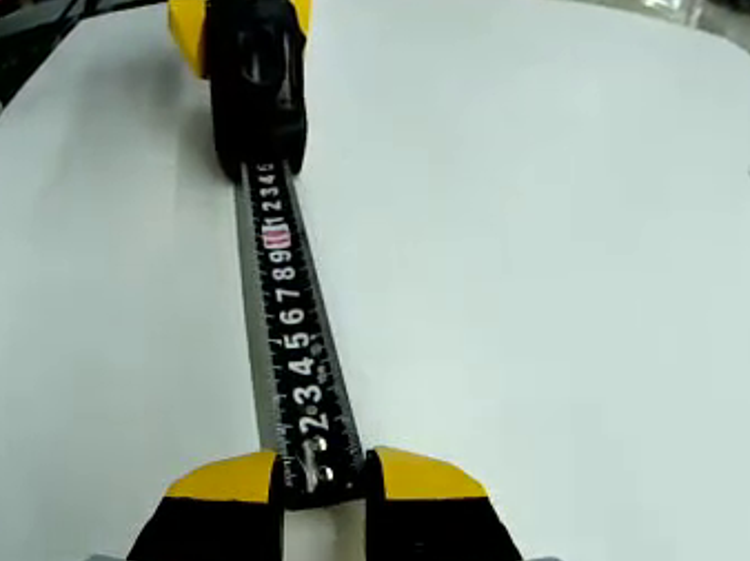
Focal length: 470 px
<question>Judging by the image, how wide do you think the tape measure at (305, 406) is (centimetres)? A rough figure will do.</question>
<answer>3 centimetres</answer>
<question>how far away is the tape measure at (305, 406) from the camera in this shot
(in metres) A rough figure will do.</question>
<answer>0.13 metres</answer>
